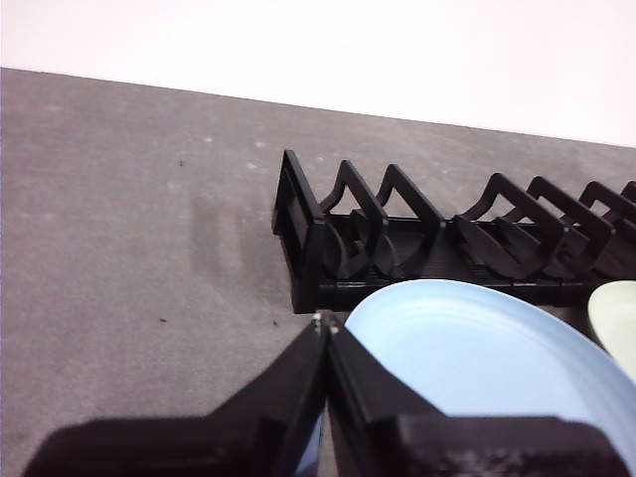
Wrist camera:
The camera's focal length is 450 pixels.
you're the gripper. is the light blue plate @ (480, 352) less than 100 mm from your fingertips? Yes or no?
No
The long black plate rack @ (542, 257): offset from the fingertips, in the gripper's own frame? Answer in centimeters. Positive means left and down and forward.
(-18.0, 7.5, 23.3)
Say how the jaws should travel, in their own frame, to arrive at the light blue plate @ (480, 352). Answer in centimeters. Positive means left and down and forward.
(-11.3, 12.1, 16.5)
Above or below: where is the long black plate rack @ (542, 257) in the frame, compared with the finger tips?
Above
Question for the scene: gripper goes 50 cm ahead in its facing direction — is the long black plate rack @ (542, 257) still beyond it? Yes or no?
No
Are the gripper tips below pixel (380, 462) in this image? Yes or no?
No
